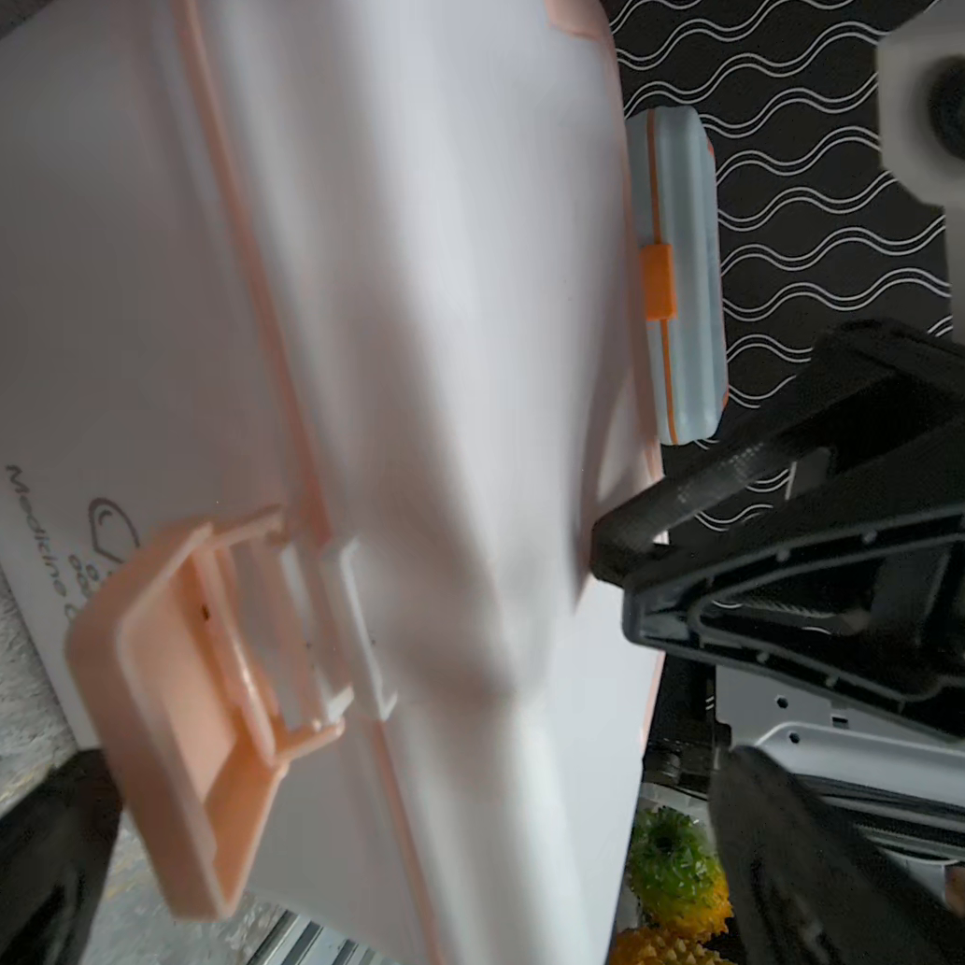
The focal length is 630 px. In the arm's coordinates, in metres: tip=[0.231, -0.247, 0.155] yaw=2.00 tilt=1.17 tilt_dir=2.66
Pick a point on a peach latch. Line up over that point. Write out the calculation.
Peach latch: pixel (204, 771)
Spot straight below the gripper: (295, 760)
Gap right in the image ≈ -0.022 m
Gap up in the image ≈ 0.006 m
Image right, in the arm's axes = (cos(yaw), sin(yaw)) = (cos(2.00), sin(2.00)) = (-0.416, 0.909)
Image up, in the arm's axes = (-sin(yaw), cos(yaw)) = (-0.909, -0.416)
Move = gap right · image right + gap up · image up = -0.022 · (-0.416, 0.909) + 0.006 · (-0.909, -0.416) = (0.004, -0.022) m
Goal = tip + move = (0.231, -0.247) + (0.004, -0.022) = (0.235, -0.269) m
Distance to move = √(0.004² + (-0.022)²) = 0.022 m
Lined up to begin with (within 0.02 m)? 0.022 ≥ 0.02, so no
